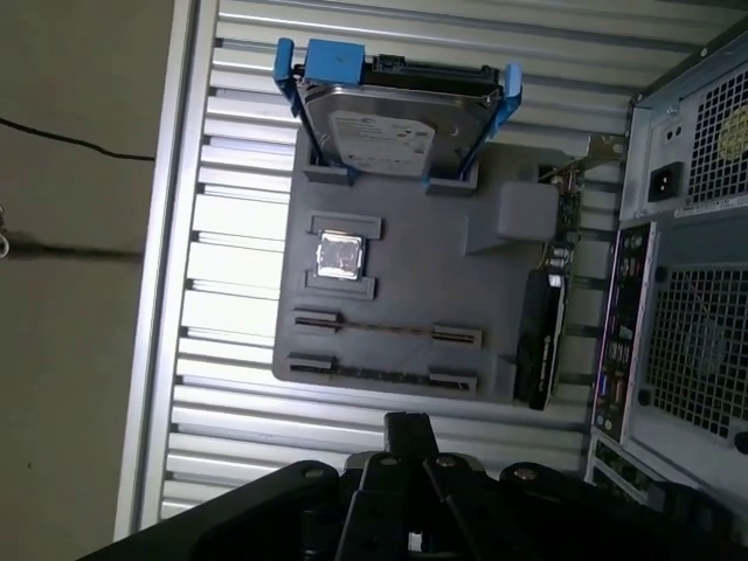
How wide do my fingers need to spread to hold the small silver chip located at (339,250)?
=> 3.5 cm
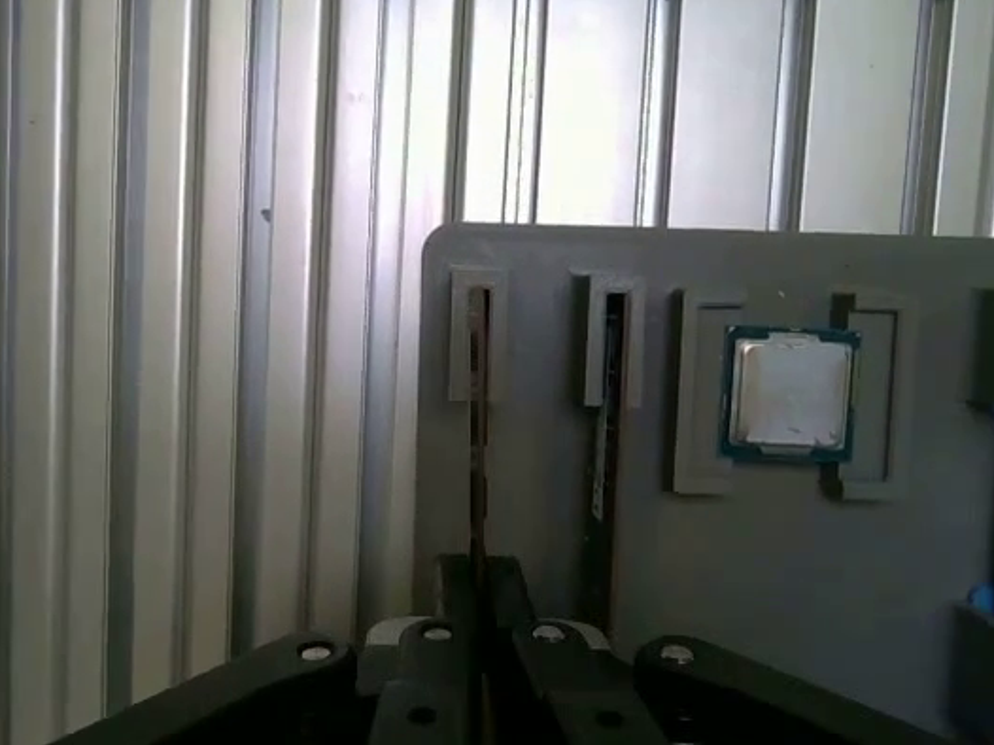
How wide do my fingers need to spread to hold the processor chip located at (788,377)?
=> 3.5 cm
